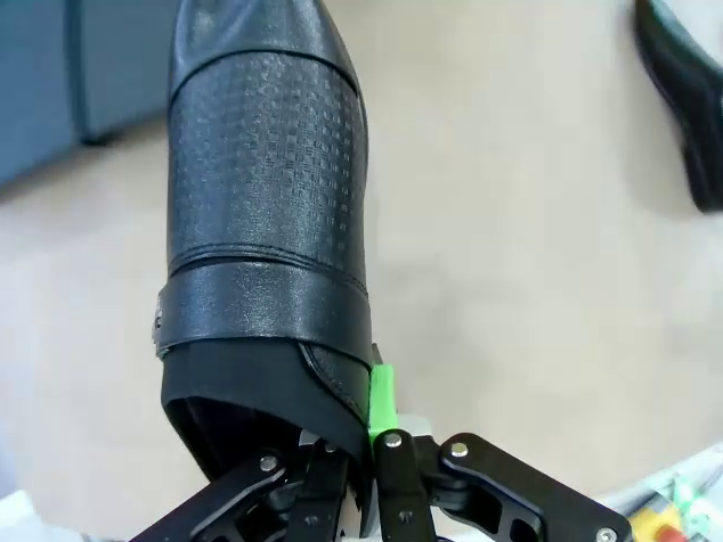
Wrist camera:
> quick q: the textured shoe at pixel (x=271, y=203) under 15 cm from the cam? (Y/N)
Y
> does the spot at pixel (x=183, y=125) exceed 20 cm in distance from the camera
(Y/N)
N
> From the camera, how far is the spot at pixel (x=547, y=93)? Measure in centimetres.
34.6
> Is the spot at pixel (x=630, y=205) more distant from the camera than 69 cm? (Y/N)
N
> Between the spot at pixel (x=45, y=58) and the spot at pixel (x=692, y=401), which is nearer the lens?
spot at pixel (x=45, y=58)
> How far is the spot at pixel (x=423, y=326) from me, looking through this camera? Measure in centimetres.
34.1
> The spot at pixel (x=497, y=395) — depth? Measure in centimetres.
33.6
